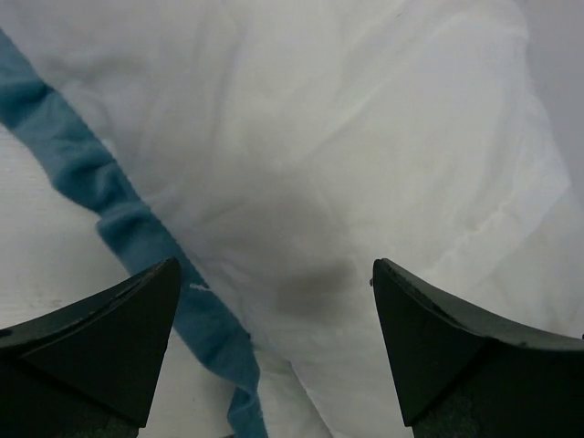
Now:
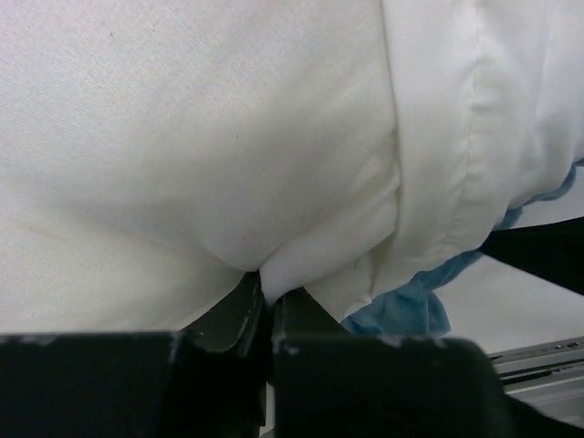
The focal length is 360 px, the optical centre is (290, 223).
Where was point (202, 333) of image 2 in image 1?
on the gripper
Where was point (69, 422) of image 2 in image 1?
on the gripper
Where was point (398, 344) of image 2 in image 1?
on the gripper
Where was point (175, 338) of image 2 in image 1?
on the gripper
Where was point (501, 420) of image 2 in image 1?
on the gripper
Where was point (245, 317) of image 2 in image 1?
on the gripper
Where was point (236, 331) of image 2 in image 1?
on the gripper
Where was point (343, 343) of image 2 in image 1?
on the gripper
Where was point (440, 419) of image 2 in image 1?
on the gripper
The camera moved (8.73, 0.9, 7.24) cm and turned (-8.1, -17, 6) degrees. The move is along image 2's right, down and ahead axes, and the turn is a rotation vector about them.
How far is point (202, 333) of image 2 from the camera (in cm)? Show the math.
Match in image 1: it moves with the camera, so can't triangulate
Depth by eye ≈ 7.5 cm
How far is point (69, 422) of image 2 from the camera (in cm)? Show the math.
Match in image 1: it moves with the camera, so can't triangulate
Depth by eye ≈ 2.9 cm
